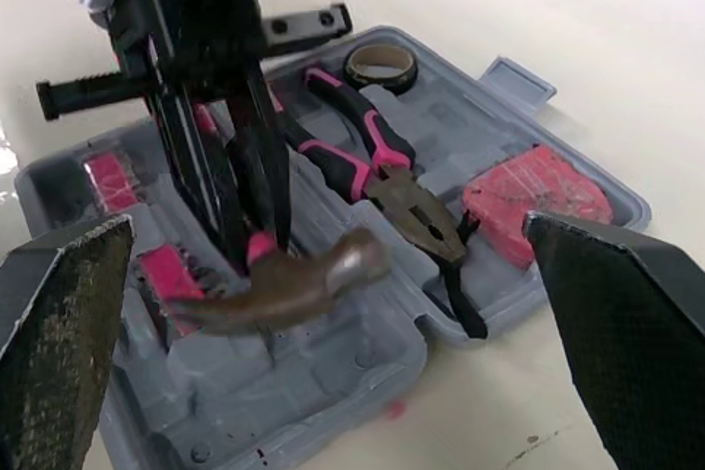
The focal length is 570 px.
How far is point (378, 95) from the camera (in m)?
0.326
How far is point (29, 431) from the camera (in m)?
0.062
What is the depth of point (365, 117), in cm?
30.8
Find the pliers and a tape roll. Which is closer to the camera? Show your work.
Pliers: at (386, 181), depth ≈ 27.7 cm
Tape roll: at (372, 64), depth ≈ 35.8 cm
Compare the depths: 27.7 < 35.8
Closer: pliers
